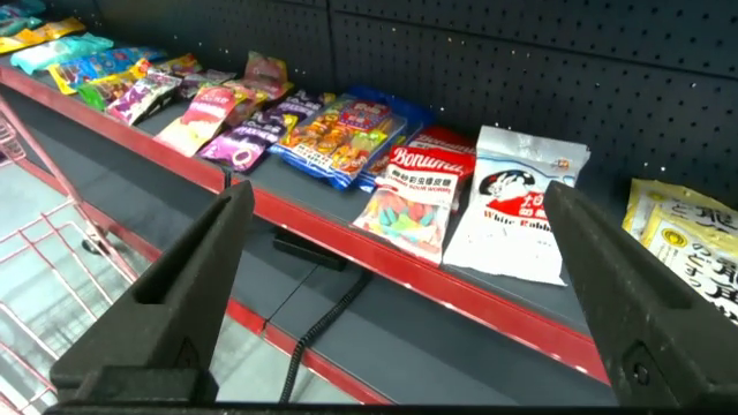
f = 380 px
How far is the white bag at pixel column 514, row 208 from where the picture was taken?
[a] 32.9 cm
[b] 72.2 cm
[c] 48.7 cm
[d] 107.0 cm
Answer:
c
Next, the distance between the white bag at pixel column 514, row 208 and the spot at pixel column 468, row 43.
[a] 67.4 cm
[b] 42.8 cm
[c] 27.1 cm
[d] 106.3 cm
Answer:
c
Camera distance of the spot at pixel column 370, row 273?
[a] 94.3 cm
[b] 741.7 cm
[c] 373.0 cm
[d] 187.6 cm
Answer:
a
Tell me how far into the scene the spot at pixel column 519, row 261 sits, measured from the camera.
[a] 99.4 cm
[b] 45.8 cm
Answer:
b
Pick the nearer of the spot at pixel column 468, row 43 and the spot at pixel column 374, row 319.
[a] the spot at pixel column 468, row 43
[b] the spot at pixel column 374, row 319
Answer:
a
So how far away from us is the spot at pixel column 355, row 285 in this picture?
[a] 91.8 cm
[b] 55.7 cm
Answer:
a
In this picture, how far from the camera is the spot at pixel column 449, row 178?
[a] 32.3 cm
[b] 51.1 cm
Answer:
b
